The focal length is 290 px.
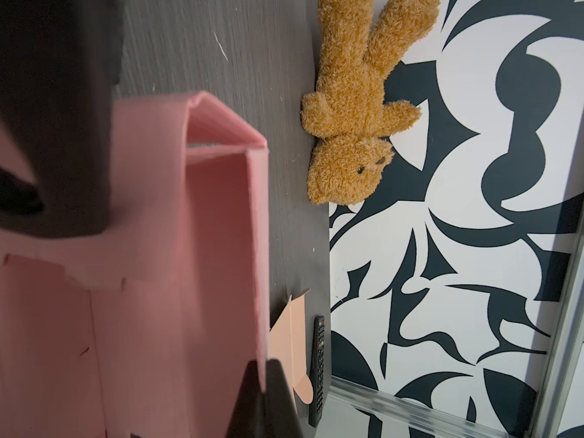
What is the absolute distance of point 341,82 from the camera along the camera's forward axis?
0.428 m

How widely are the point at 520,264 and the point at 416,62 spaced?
15.21 inches

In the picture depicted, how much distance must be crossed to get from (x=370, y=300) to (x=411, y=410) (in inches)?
10.78

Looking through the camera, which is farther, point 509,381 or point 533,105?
point 509,381

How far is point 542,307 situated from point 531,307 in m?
0.015

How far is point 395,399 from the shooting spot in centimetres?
75.3

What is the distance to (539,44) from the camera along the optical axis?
0.462 m

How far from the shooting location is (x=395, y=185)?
0.594m

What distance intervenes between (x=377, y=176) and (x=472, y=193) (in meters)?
0.203

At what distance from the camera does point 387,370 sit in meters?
0.743

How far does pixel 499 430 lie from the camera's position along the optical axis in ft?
2.250

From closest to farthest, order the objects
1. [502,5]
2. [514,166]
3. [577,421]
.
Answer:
[502,5] < [514,166] < [577,421]

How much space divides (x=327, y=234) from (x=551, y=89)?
0.409 metres

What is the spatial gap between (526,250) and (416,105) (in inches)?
12.14

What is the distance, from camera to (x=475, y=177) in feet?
1.792

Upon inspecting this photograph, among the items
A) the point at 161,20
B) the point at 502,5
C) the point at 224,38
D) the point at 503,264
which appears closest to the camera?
the point at 161,20

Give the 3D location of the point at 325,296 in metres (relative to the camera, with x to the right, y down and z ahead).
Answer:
(0.068, 0.155, 0.634)

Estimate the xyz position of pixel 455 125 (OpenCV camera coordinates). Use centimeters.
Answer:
(28.2, -15.3, 53.0)

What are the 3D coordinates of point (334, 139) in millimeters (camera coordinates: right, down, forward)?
(62, -115, 449)

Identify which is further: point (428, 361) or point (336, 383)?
point (336, 383)

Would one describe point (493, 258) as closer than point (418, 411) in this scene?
Yes

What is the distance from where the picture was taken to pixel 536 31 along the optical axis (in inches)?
18.04

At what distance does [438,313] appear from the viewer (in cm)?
65.2
